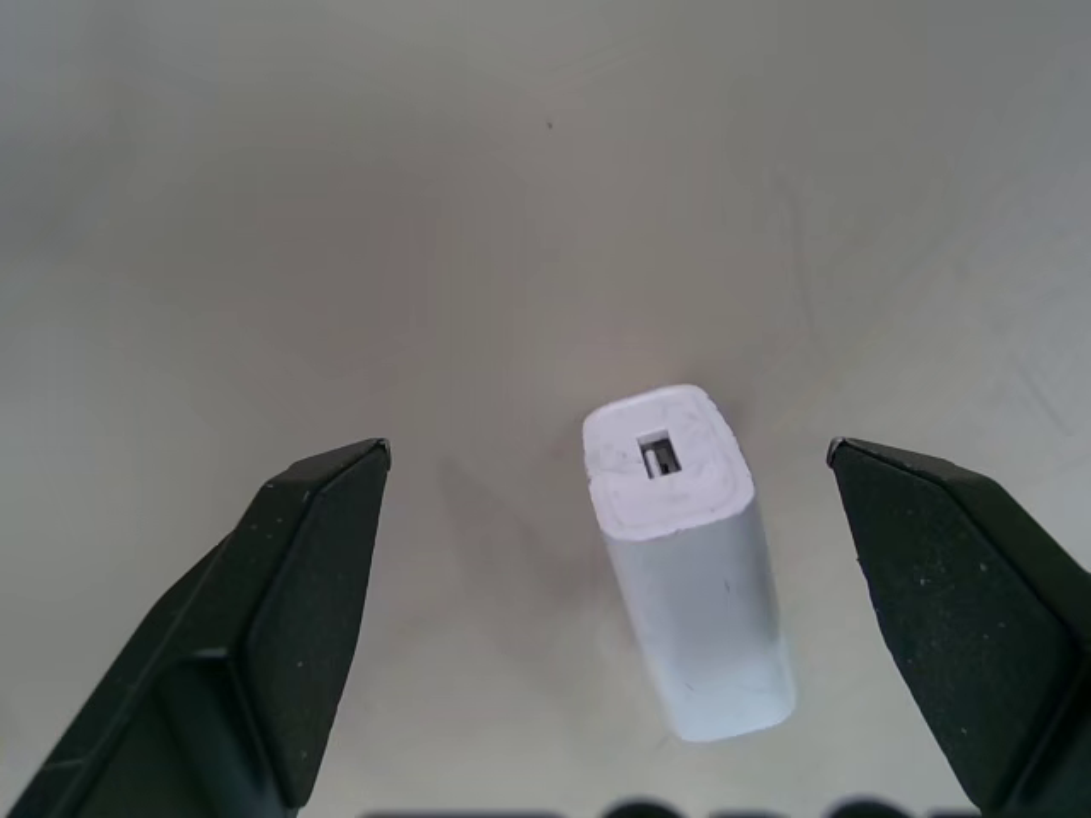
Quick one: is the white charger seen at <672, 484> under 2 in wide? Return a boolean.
true
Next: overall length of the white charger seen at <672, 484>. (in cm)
Around 5.6 cm long.
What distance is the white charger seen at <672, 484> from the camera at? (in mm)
Approximately 96 mm.
